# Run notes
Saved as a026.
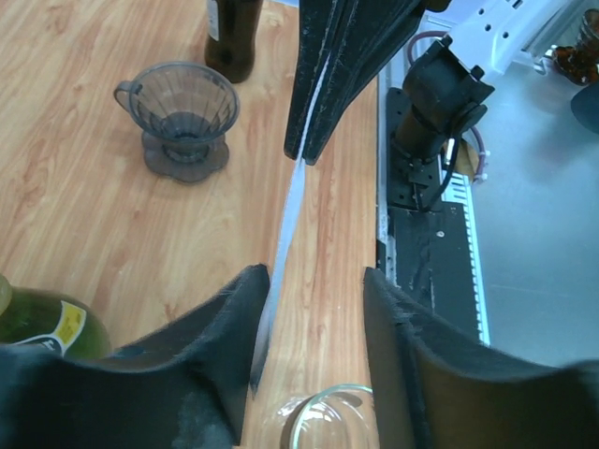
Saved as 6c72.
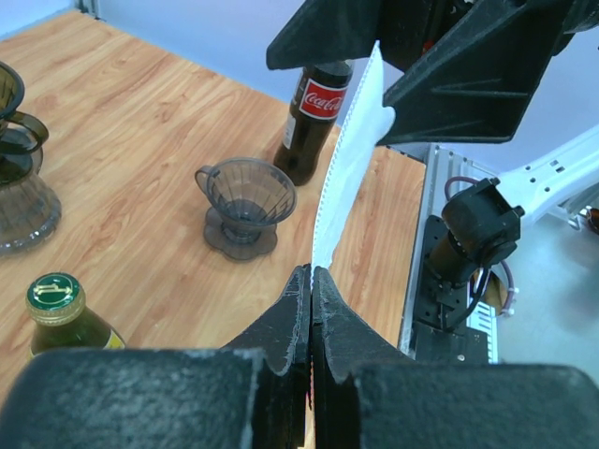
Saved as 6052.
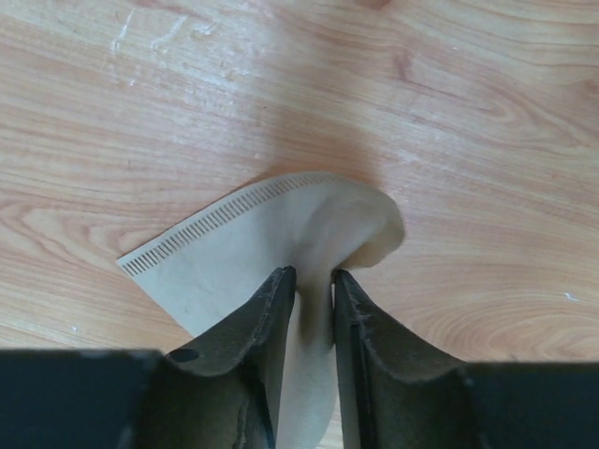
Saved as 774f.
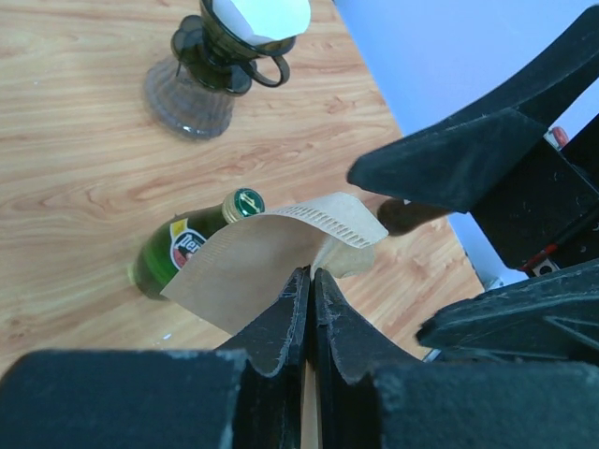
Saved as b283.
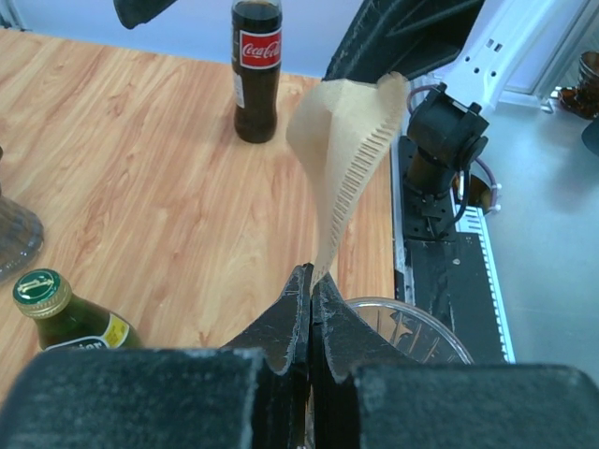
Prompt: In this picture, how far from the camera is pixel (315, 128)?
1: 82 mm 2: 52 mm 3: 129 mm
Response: 3

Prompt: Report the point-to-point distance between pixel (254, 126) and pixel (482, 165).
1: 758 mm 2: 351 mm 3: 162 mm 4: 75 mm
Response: 2

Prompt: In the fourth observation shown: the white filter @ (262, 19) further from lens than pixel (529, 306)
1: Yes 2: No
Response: 1

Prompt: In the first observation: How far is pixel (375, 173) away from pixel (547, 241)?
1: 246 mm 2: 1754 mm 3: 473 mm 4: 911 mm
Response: 1

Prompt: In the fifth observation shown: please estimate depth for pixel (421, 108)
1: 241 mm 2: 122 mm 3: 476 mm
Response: 3

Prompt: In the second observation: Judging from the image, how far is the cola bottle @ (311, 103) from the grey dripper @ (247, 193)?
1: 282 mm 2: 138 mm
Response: 2

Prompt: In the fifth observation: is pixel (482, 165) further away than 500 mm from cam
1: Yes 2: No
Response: 1

